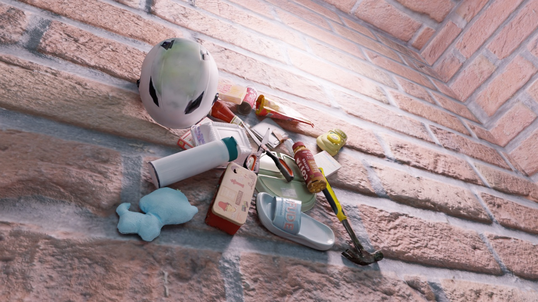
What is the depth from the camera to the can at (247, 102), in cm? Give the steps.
Opposite edges: (254, 87), (241, 114)
True size across the view ≈ 10.4 cm
Size in the image = √((254 - 241)² + (114 - 87)²) = 30 px
Focal length ≈ 390 px
Depth = focal length × true size / size in the image = 390 × 10.4 / 30 = 135.2 cm
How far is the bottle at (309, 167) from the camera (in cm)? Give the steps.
Opposite edges: (295, 142), (320, 191)
True size across the view ≈ 16.8 cm
Size in the image = √((320 - 295)² + (191 - 142)²) = 55 px
Depth = focal length × true size / size in the image = 390 × 16.8 / 55 = 119.1 cm
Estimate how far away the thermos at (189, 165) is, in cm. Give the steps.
Opposite edges: (150, 176), (239, 147)
True size across the view ≈ 22.6 cm
Size in the image = √((239 - 150)² + (176 - 147)²) = 94 px
Depth = focal length × true size / size in the image = 390 × 22.6 / 94 = 93.8 cm
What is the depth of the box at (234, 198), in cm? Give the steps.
Opposite edges: (245, 168), (221, 230)
True size across the view ≈ 16.4 cm
Size in the image = √((245 - 221)² + (230 - 168)²) = 66 px
Depth = focal length × true size / size in the image = 390 × 16.4 / 66 = 96.9 cm
